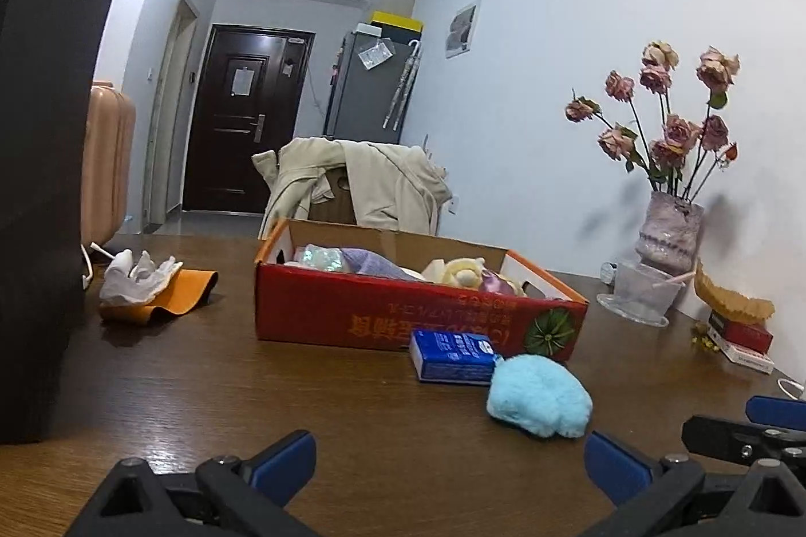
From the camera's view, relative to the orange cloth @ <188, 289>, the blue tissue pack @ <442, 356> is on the right.
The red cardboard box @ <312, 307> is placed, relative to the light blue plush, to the left in this shot.
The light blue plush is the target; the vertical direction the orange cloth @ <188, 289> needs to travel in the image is down.
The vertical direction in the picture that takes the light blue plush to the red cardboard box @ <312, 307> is up.
